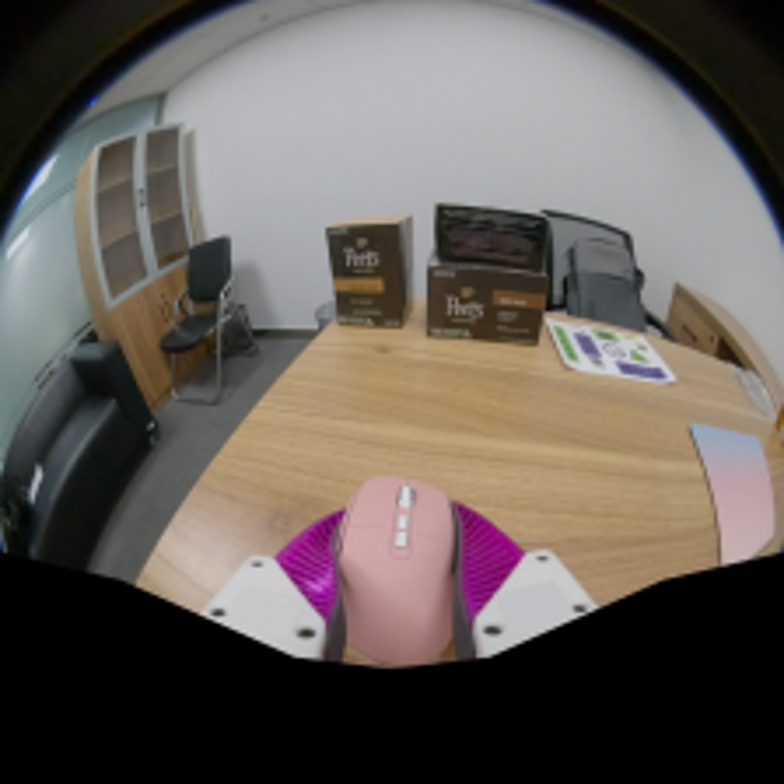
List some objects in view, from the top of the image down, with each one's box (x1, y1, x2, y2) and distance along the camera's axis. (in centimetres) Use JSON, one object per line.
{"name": "black office chair", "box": [542, 210, 676, 343], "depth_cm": 82.8}
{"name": "brown coffee box", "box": [326, 217, 413, 329], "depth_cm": 36.1}
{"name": "black office chair", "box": [161, 238, 259, 406], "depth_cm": 150.2}
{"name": "gray backpack", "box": [564, 238, 648, 332], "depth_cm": 81.9}
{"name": "brown coffee box", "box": [427, 252, 550, 346], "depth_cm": 34.9}
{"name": "colorful sticker sheet", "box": [546, 318, 676, 385], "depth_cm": 35.9}

